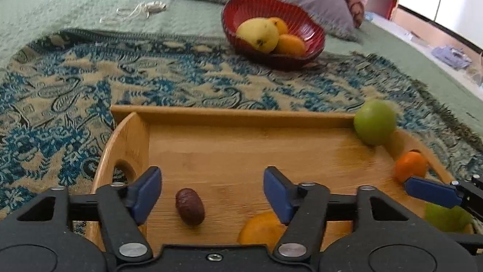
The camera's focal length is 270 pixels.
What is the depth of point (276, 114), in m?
0.31
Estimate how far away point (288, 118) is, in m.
0.31
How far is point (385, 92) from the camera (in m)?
0.47
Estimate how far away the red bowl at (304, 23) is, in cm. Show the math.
True size ≈ 20.9 cm
Edges: (221, 13), (322, 50)
Size in pixels = √((322 - 221)² + (50 - 13)²) = 108 px
Distance = focal length × true size / size in pixels = 270 × 20.9 / 108 = 52.2 cm
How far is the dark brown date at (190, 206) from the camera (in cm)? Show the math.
True size ≈ 2.0 cm
Edges: (177, 212), (202, 202)
Size in pixels = √((202 - 177)² + (212 - 202)²) = 27 px
Distance = focal length × true size / size in pixels = 270 × 2.0 / 27 = 20.0 cm
